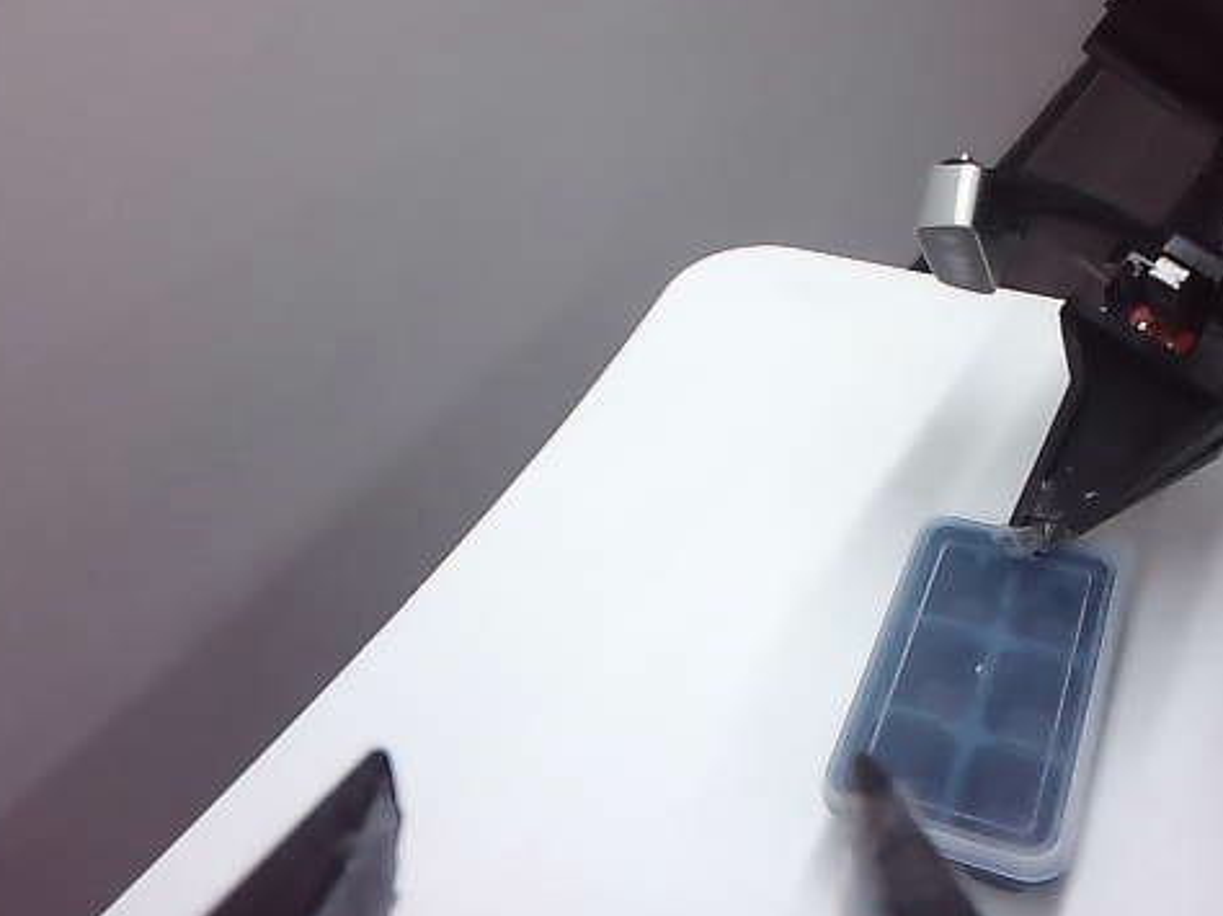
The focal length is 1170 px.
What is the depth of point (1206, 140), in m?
0.396
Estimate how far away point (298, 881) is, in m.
0.079
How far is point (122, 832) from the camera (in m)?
0.760
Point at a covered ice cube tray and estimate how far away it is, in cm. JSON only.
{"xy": [979, 697], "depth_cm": 35.8}
